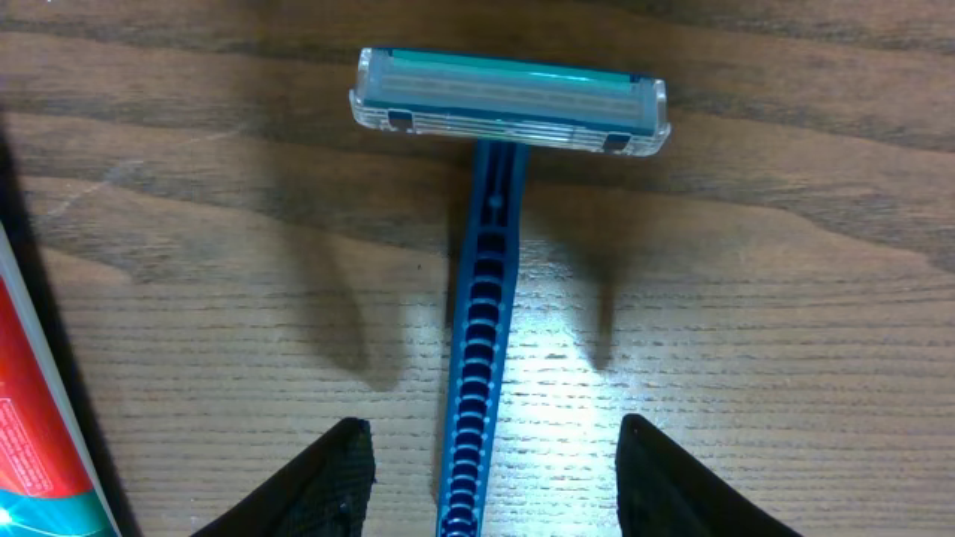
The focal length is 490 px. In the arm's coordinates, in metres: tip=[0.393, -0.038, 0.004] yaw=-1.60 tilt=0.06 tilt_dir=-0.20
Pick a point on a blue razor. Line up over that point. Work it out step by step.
Blue razor: at (481, 299)
Where the gripper would land: (476, 421)
Error right in the image ≈ 0.001 m
Error up in the image ≈ 0.029 m
Image right, in the arm's axes = (cos(yaw), sin(yaw)) = (cos(-1.60), sin(-1.60)) = (-0.029, -1.000)
Image up, in the arm's axes = (-sin(yaw), cos(yaw)) = (1.000, -0.029)
Move = error right · image right + error up · image up = 0.001 · (-0.029, -1.000) + 0.029 · (1.000, -0.029) = (0.029, -0.002) m
Target = tip + move = (0.393, -0.038) + (0.029, -0.002) = (0.422, -0.040) m
Length of the move = √(0.029² + (-0.002)²) = 0.029 m
Already lined up (within 0.02 m)? 0.029 ≥ 0.02, so no
